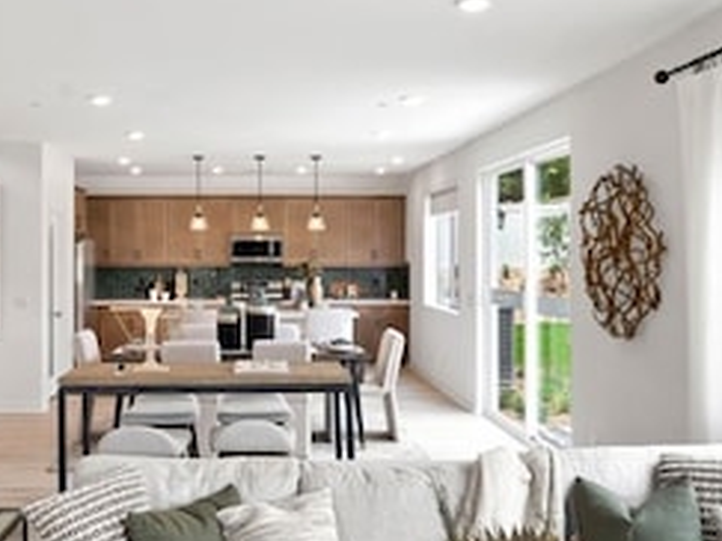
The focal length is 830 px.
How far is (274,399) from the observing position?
6158mm

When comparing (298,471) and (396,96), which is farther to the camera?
(396,96)

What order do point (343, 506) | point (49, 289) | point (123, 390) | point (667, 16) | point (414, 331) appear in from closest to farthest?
point (343, 506), point (667, 16), point (123, 390), point (49, 289), point (414, 331)

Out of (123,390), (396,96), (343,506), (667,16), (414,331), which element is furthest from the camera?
(414,331)

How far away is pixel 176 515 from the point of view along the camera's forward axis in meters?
2.63

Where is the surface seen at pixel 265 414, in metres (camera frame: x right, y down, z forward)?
(-0.71, 1.03, 5.88)

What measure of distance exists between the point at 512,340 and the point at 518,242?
892 millimetres

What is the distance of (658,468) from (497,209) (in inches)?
187

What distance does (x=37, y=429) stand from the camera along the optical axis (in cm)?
699

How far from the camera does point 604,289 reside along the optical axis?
4.94 m

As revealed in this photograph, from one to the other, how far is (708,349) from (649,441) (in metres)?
0.90

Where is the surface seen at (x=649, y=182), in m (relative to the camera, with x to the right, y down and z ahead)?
(1.46, -0.46, 4.50)

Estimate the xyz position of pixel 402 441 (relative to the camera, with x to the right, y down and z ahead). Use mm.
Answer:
(294, 1380, 6804)

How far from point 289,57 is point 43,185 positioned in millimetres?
4182

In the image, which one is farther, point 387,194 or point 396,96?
point 387,194

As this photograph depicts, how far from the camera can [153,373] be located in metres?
5.12

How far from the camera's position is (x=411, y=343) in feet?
36.5

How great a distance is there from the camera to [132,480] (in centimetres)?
276

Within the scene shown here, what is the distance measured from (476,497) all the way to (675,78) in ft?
7.47

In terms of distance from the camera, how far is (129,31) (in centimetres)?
387

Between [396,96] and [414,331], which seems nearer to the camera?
[396,96]

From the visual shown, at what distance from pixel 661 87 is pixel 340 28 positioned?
65.7 inches

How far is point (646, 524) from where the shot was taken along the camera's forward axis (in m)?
2.80
